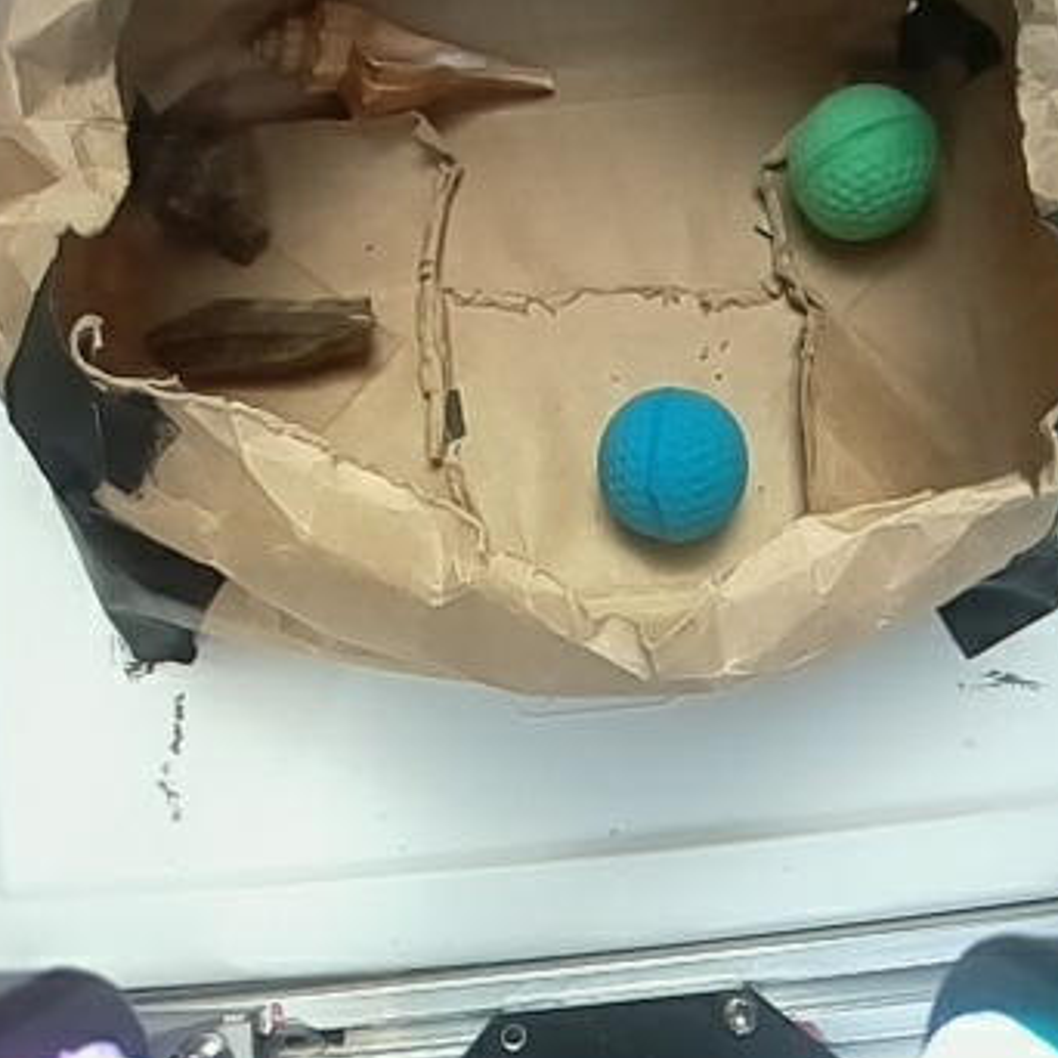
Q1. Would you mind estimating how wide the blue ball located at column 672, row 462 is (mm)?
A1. Roughly 39 mm

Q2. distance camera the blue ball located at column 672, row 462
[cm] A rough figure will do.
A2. Roughly 26 cm

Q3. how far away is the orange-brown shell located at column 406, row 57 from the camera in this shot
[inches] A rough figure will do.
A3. Roughly 11 in

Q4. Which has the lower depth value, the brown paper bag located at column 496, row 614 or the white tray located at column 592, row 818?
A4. The brown paper bag

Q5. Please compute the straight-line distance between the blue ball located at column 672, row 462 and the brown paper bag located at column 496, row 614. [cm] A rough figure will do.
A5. Roughly 11 cm

